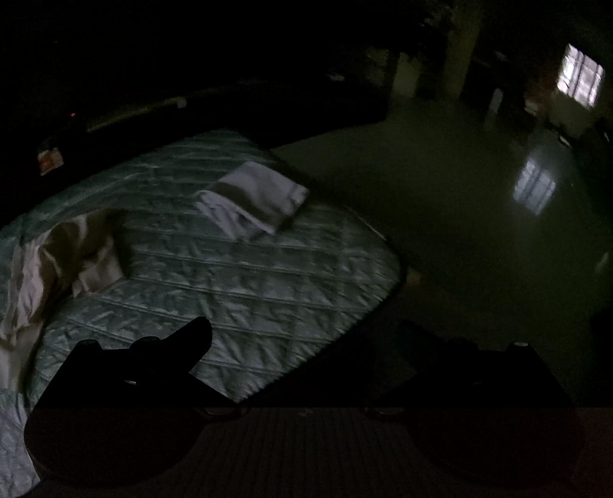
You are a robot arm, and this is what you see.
Need depth of the spot at pixel <250, 249> from the camera. Report lengths in meters. Answer in JSON.
Answer:
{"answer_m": 0.436}
Need depth of the spot at pixel <231, 345> from the camera. Report lengths in meters. Answer in JSON.
Answer:
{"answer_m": 0.331}
Need depth of the spot at pixel <311, 160> from the camera. Report lengths in meters. Answer in JSON.
Answer:
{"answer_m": 1.236}
Need depth of the spot at pixel <210, 144> from the camera. Report lengths in meters. Answer in JSON.
Answer:
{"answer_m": 0.664}
Need depth of the spot at pixel <76, 300> from the camera. Report lengths in meters. Answer in JSON.
Answer:
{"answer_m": 0.344}
